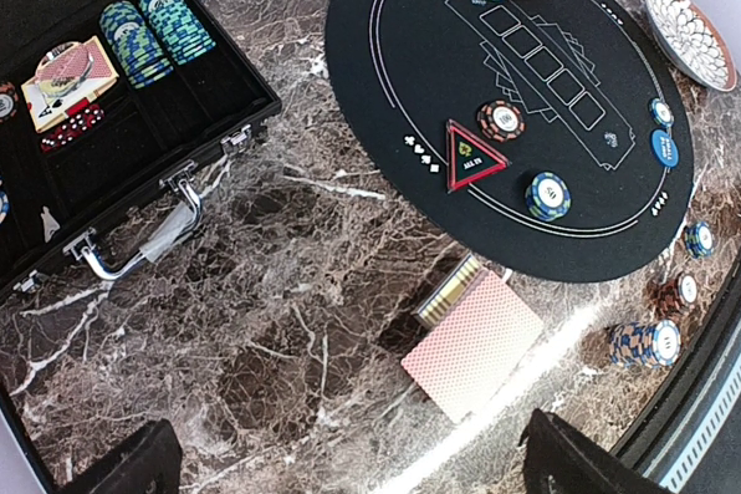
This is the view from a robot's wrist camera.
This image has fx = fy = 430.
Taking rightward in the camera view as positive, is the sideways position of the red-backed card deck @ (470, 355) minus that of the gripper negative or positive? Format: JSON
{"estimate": "positive"}
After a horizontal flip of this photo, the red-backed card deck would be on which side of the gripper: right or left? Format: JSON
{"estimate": "left"}
